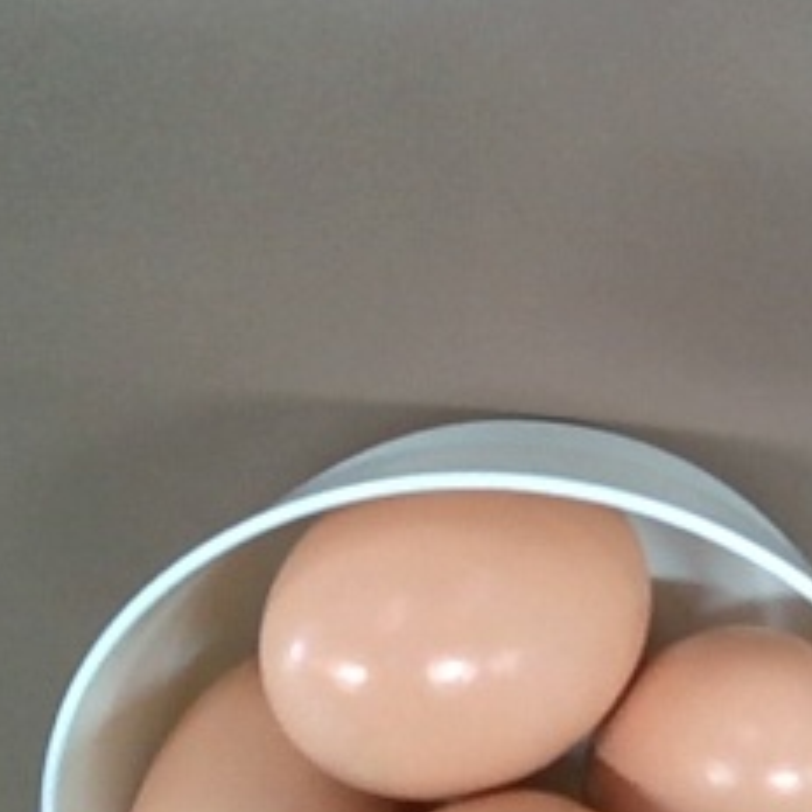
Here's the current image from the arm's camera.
[request] Is the orange-brown egg at (449, 635) more than 0.9in in width?
1: Yes 2: No
[reply] 1
[request] The orange-brown egg at (449, 635) — depth?
1: 6in 2: 13in 3: 64in 4: 29in
[reply] 1
